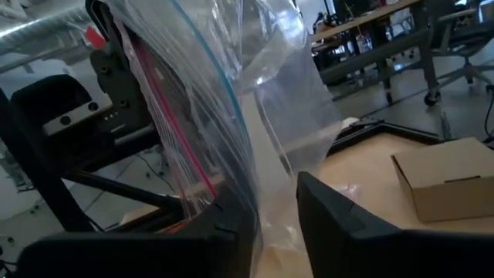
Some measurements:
How far ahead along the tool axis is the cardboard box at (444, 171) from the TCP?

18 cm.

Is the cardboard box at (444, 171) positioned to the left or right of the gripper in this frame?

Right.

